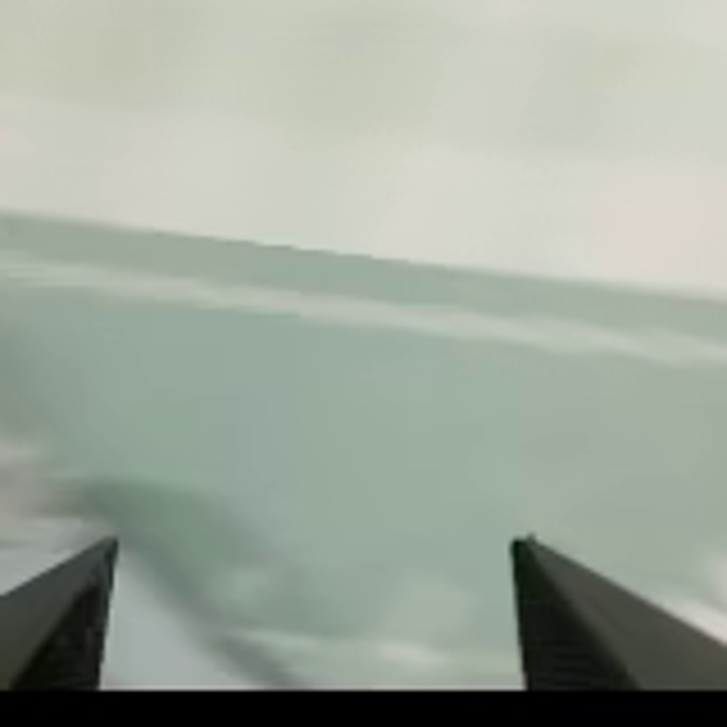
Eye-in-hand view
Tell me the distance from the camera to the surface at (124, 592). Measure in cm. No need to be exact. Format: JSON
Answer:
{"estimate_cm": 37}
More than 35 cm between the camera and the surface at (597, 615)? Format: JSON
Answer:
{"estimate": false}
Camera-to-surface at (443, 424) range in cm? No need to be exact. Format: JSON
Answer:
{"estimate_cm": 36}
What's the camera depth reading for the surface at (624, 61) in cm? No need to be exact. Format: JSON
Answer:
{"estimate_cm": 34}
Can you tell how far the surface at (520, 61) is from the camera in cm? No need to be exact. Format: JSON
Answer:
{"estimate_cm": 34}
